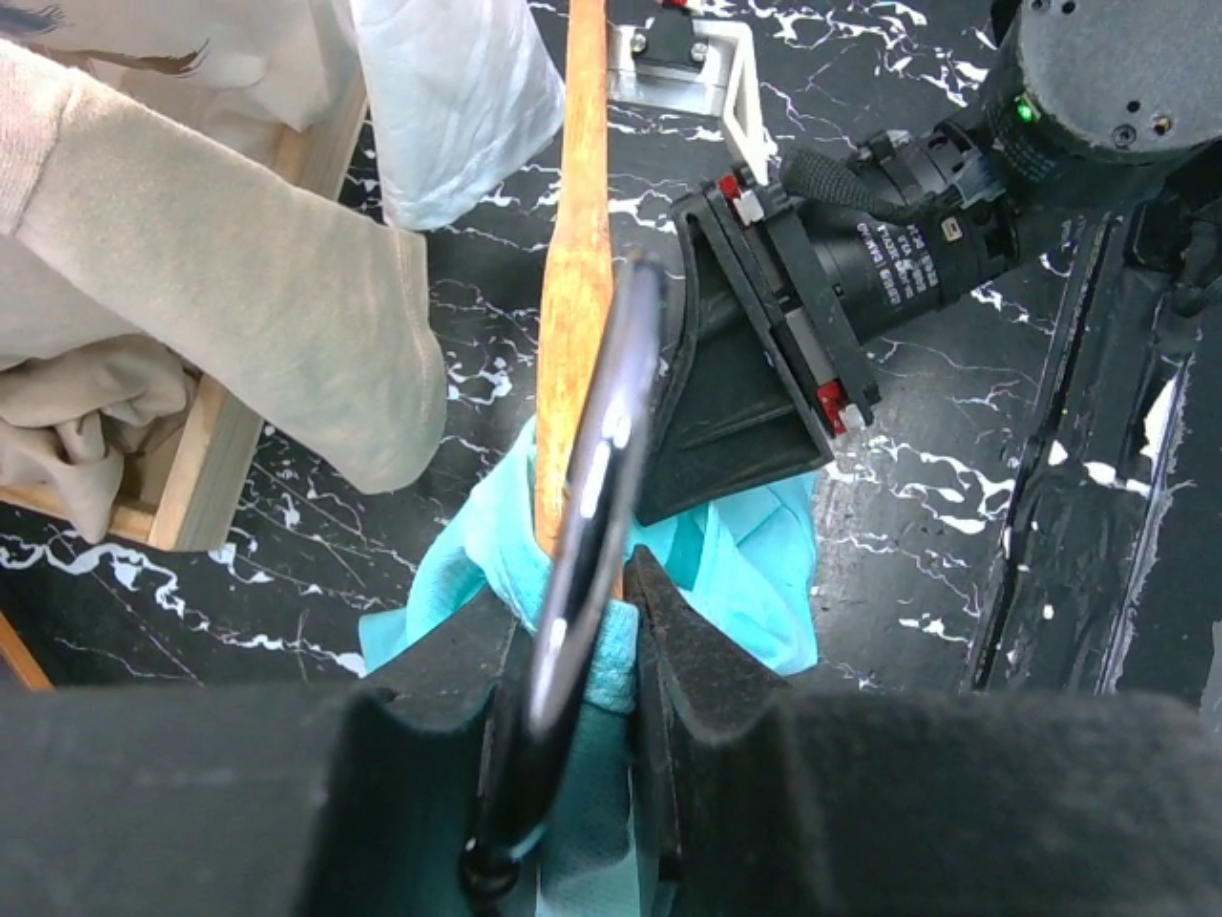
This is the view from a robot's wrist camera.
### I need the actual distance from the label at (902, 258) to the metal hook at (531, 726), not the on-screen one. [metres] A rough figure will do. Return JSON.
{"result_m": 0.21}

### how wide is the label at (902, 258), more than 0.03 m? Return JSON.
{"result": false}

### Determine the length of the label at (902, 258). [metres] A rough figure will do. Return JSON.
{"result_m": 0.03}

